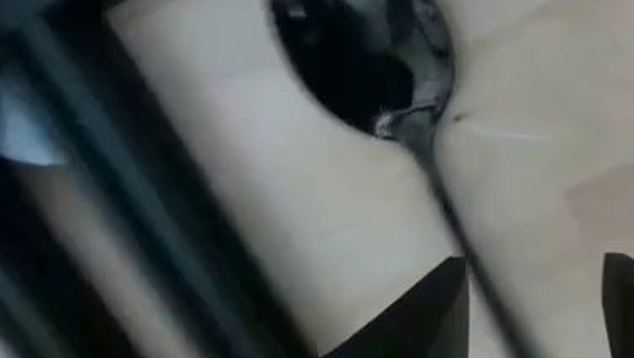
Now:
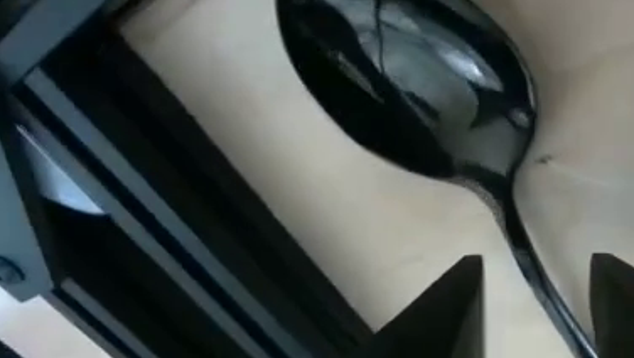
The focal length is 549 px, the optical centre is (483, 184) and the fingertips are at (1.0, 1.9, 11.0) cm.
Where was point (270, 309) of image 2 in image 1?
[216, 283]
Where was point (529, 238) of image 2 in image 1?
[448, 193]
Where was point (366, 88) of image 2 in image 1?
[330, 39]
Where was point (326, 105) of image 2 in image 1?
[293, 56]
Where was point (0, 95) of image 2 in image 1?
out of view
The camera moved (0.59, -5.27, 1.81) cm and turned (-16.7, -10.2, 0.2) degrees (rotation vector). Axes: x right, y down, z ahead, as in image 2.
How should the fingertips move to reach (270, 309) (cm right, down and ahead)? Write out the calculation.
In image 1: (216, 283)
Lens distortion: small
With the camera's turn undone = (216, 283) rotated by (16.7, 10.2, -0.2) degrees = (331, 121)
Shift in y = 121 - 309 = -188 px
Pixels from centre = 121 - 184 = -63 px
Depth = (focal length * move down - pixels from centre * move ahead) / shift = (549 * (-5.27) - (-63) * 1.81) / (-188) = (-2893.23 - (-114.03)) / (-188) = -2779.2 / (-188) = 14.8 cm
Right of the camera = (x - centre x) * depth / focal length = (270 - 483) * 14.8 / 549 = -5.7 cm
Down from the camera = (y - centre y) * depth / focal length = (309 - 184) * 14.8 / 549 = 3.4 cm
From the fingertips = (right, down, depth) - fingertips = (-5.7, 3.4, 14.8) - (1.0, 1.9, 11.0) = (-6.7, 1.5, 3.8) cm
If I closed now, would that point be between the fingertips? no
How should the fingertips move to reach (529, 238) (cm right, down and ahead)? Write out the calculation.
In image 1: (448, 193)
Lens distortion: small
With the camera's turn undone = (448, 193) rotated by (16.7, 10.2, -0.2) degrees = (547, 28)
Shift in y = 28 - 238 = -210 px
Pixels from centre = 28 - 184 = -156 px
Depth = (focal length * move down - pixels from centre * move ahead) / shift = (549 * (-5.27) - (-156) * 1.81) / (-210) = (-2893.23 - (-282.36)) / (-210) = -2610.87 / (-210) = 12.4 cm
Right of the camera = (x - centre x) * depth / focal length = (529 - 483) * 12.4 / 549 = 1.0 cm
Down from the camera = (y - centre y) * depth / focal length = (238 - 184) * 12.4 / 549 = 1.2 cm
From the fingertips = (right, down, depth) - fingertips = (1.0, 1.2, 12.4) - (1.0, 1.9, 11.0) = (0.0, -0.7, 1.4) cm
If I closed now, would that point be between the fingertips? no
